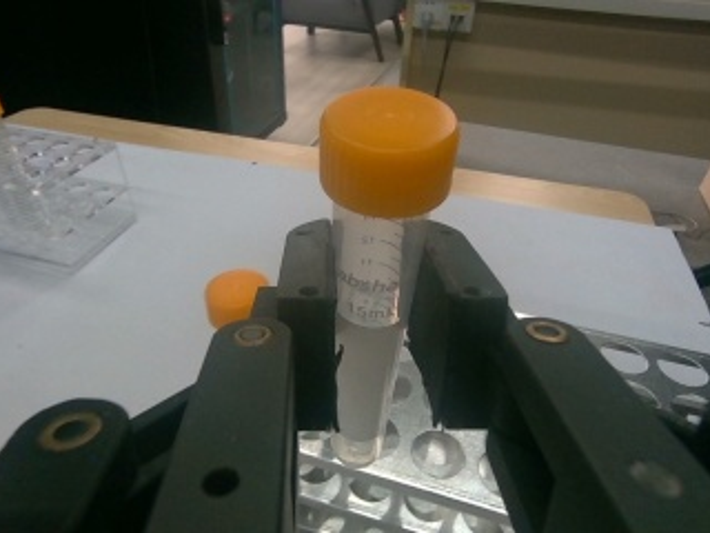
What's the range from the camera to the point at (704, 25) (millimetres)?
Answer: ~1219 millimetres
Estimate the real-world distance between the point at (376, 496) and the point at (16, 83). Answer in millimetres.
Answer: ~1326 millimetres
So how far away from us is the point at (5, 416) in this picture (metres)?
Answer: ~0.254 metres
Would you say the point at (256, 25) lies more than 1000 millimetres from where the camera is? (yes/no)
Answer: yes
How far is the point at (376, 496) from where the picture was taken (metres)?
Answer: ~0.184 metres
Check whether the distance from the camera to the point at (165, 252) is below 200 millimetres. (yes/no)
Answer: no
